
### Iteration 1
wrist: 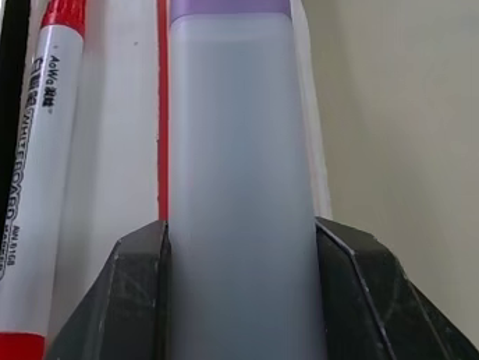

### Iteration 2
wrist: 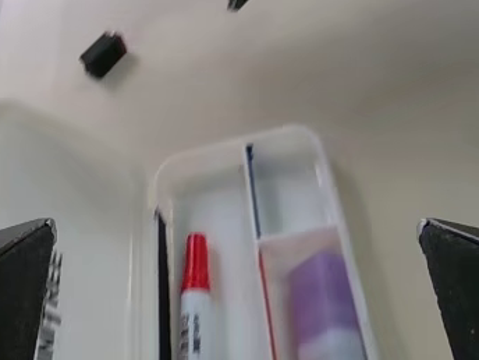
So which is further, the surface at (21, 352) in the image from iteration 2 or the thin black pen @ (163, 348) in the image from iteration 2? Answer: The thin black pen @ (163, 348) in the image from iteration 2.
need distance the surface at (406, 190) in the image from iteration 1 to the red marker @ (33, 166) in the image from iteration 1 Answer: 93 mm.
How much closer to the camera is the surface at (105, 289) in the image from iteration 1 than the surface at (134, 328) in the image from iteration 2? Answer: 158 mm.
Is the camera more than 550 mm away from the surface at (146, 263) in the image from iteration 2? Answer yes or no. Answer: No.
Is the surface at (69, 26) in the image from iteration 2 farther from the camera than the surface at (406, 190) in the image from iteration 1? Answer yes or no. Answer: Yes.
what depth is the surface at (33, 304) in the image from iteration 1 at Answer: 125 mm.
